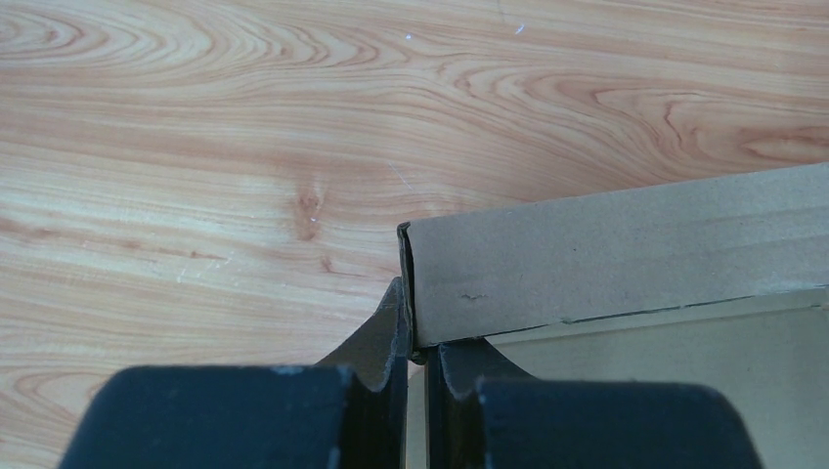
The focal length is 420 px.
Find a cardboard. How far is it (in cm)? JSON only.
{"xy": [672, 246], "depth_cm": 9.9}
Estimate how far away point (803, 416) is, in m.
0.201
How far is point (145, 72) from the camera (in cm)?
25.3
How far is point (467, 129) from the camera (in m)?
0.236
